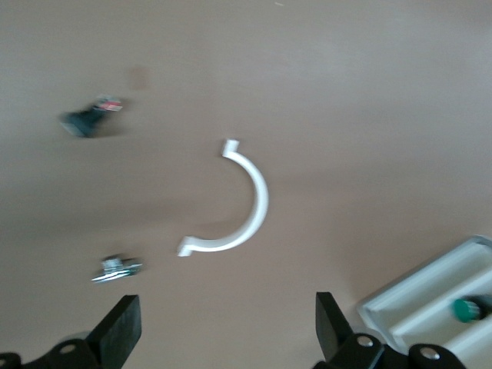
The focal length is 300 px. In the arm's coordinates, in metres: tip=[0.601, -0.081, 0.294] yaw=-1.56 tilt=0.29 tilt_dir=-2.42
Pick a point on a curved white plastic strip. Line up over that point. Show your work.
Curved white plastic strip: pixel (190, 244)
Spot straight below the gripper: (203, 170)
Gap right in the image ≈ -0.027 m
Gap up in the image ≈ -0.114 m
Image right, in the arm's axes = (cos(yaw), sin(yaw)) = (cos(-1.56), sin(-1.56)) = (0.011, -1.000)
Image up, in the arm's axes = (-sin(yaw), cos(yaw)) = (1.000, 0.011)
Move = gap right × image right + gap up × image up = -0.027 × (0.011, -1.000) + (-0.114) × (1.000, 0.011) = (-0.114, 0.026) m
Goal = tip + move = (0.601, -0.081) + (-0.114, 0.026) = (0.487, -0.055) m
Length of the move = √((-0.114)² + 0.026²) = 0.117 m
Lined up already (within 0.02 m)? 0.117 ≥ 0.02, so no
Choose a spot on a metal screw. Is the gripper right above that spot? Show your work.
Metal screw: pixel (427, 353)
Spot straight below the gripper: (203, 170)
Gap right in the image ≈ 0.055 m
Gap up in the image ≈ 0.028 m (measured in the arm's xy plane; from this camera angle, the point appears below the landing spot)
Image right, in the arm's axes = (cos(yaw), sin(yaw)) = (cos(-1.56), sin(-1.56)) = (0.011, -1.000)
Image up, in the arm's axes = (-sin(yaw), cos(yaw)) = (1.000, 0.011)
Move = gap right × image right + gap up × image up = 0.055 × (0.011, -1.000) + 0.028 × (1.000, 0.011) = (0.029, -0.055) m
Goal = tip + move = (0.601, -0.081) + (0.029, -0.055) = (0.630, -0.136) m
Length of the move = √(0.029² + (-0.055)²) = 0.062 m
Lined up (within 0.02 m)? 0.062 ≥ 0.02, so no
